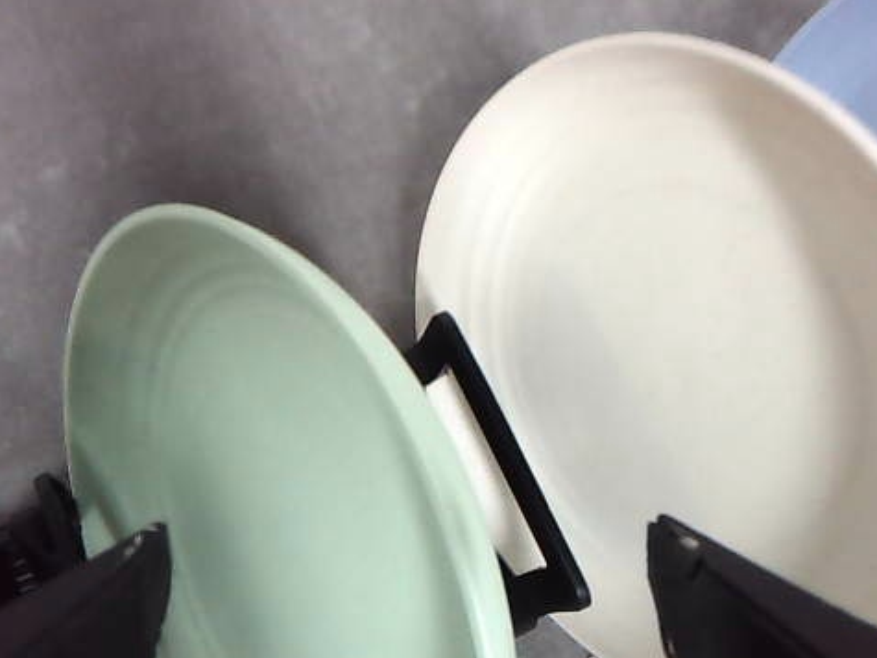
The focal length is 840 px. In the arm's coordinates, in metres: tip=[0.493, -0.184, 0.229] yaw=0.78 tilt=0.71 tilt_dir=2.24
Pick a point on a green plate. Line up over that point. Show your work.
Green plate: at (285, 544)
Where the gripper would land: (380, 596)
Offset right in the picture ~ -0.026 m
Offset up in the picture ~ 0.018 m
Picture right, in the arm's axes = (cos(yaw), sin(yaw)) = (cos(0.78), sin(0.78)) = (0.711, 0.703)
Picture up, in the arm's axes = (-sin(yaw), cos(yaw)) = (-0.703, 0.711)
Move = offset right * picture right + offset up * picture up = -0.026 * (0.711, 0.703) + 0.018 * (-0.703, 0.711) = (-0.031, -0.005) m
Target = tip + move = (0.493, -0.184) + (-0.031, -0.005) = (0.462, -0.189) m
Distance to move = sqrt((-0.031)**2 + (-0.005)**2) = 0.031 m
Lined up already (within 0.02 m)? 0.031 >= 0.02, so no
